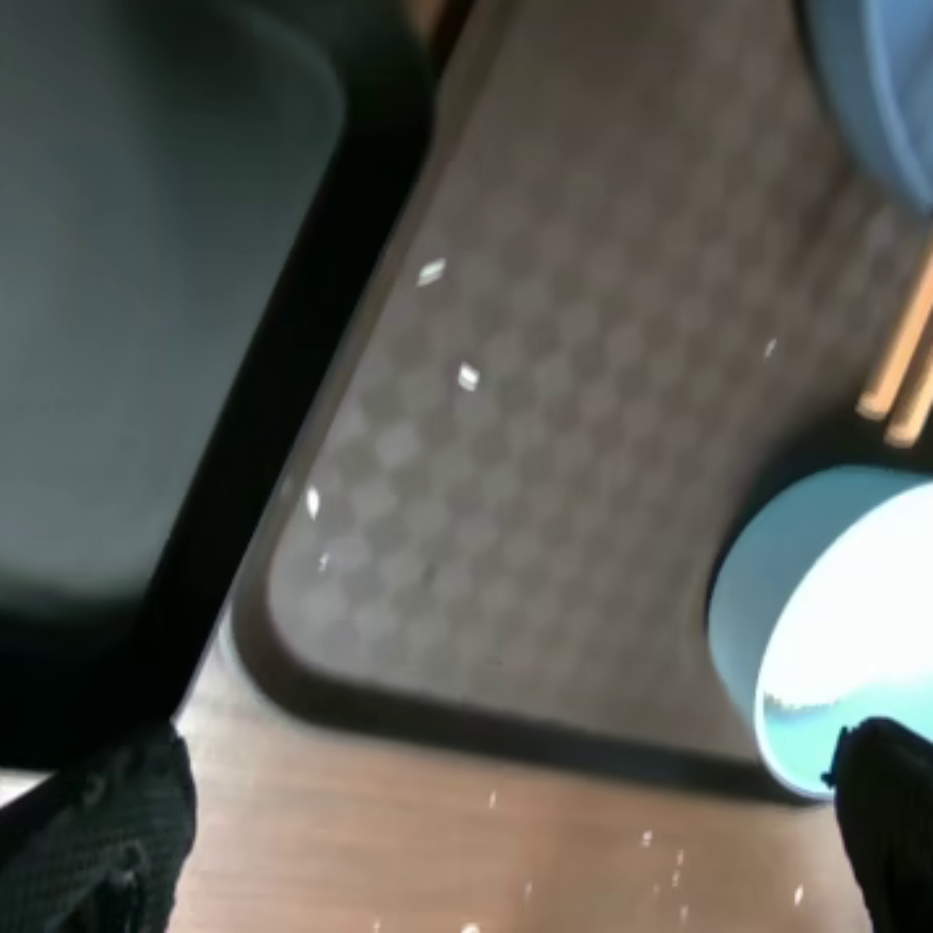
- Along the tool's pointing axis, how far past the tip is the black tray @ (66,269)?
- ~0.122 meters
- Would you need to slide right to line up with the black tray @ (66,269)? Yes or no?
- no
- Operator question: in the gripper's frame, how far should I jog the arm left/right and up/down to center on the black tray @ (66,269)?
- left 0.101 meters, then up 0.028 meters
